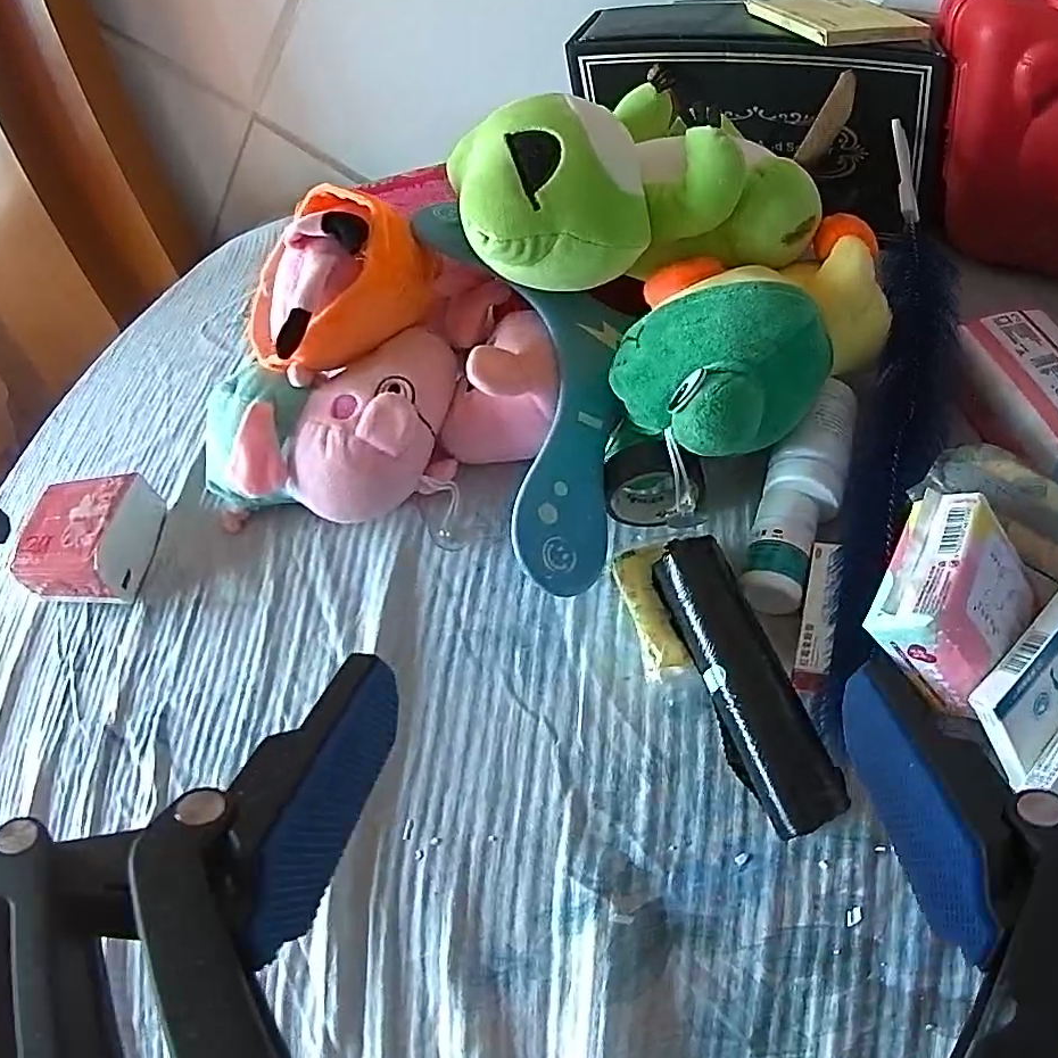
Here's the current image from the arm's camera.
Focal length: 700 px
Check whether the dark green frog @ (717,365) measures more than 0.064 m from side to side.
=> Yes
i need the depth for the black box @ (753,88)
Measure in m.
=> 0.443 m
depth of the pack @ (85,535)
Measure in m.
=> 0.388 m
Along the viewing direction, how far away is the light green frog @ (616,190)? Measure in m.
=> 0.315 m
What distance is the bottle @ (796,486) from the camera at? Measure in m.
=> 0.360 m
